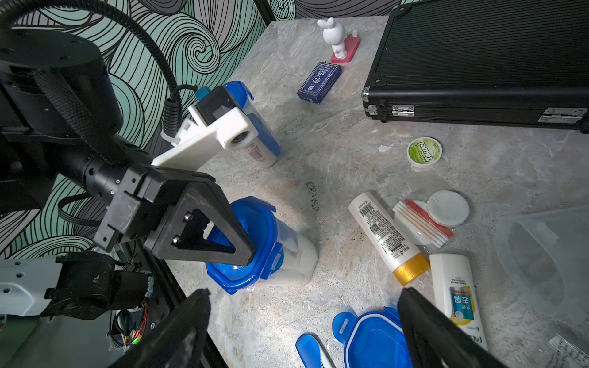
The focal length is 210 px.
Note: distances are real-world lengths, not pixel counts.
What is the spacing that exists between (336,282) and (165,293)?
1.111ft

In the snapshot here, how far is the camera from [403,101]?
31.5 cm

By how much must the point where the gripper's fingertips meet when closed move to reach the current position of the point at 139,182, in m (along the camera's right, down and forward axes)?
(-0.114, -0.050, 0.050)

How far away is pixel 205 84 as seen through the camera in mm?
671

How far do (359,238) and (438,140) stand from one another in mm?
188

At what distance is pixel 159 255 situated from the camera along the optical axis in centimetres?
16.9

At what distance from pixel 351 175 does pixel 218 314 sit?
31.2cm

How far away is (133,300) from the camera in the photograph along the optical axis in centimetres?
39.2

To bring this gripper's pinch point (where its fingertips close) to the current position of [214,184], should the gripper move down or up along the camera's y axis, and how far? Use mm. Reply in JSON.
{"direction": "up", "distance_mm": 48}

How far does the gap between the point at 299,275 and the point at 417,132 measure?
0.919 ft

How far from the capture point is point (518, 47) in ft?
0.877

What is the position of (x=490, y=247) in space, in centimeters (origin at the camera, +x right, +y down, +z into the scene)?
(22.8, 7.3, 24.7)

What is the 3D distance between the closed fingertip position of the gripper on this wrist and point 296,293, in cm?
24.0

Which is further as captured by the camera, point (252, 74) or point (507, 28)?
point (252, 74)

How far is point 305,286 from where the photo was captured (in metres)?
0.309

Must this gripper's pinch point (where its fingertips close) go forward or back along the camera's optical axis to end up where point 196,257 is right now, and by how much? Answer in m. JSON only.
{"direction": "forward", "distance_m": 0.080}

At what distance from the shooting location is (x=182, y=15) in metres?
0.564

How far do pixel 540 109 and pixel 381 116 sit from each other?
0.185 meters

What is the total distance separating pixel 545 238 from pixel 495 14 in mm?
296

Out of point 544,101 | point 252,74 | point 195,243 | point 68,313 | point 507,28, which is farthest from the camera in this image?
point 252,74

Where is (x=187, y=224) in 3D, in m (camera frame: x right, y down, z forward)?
(-0.095, 0.034, 0.176)

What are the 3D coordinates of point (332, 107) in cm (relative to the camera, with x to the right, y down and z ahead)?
(6.9, -14.6, 43.5)

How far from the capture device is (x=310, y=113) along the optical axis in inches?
17.83

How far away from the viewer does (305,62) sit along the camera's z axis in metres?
0.538

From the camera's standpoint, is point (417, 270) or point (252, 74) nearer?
point (417, 270)

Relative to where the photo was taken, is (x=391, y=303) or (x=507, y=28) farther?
(x=507, y=28)

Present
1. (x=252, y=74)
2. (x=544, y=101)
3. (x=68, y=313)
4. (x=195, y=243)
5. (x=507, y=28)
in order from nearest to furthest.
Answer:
(x=195, y=243) < (x=544, y=101) < (x=507, y=28) < (x=68, y=313) < (x=252, y=74)
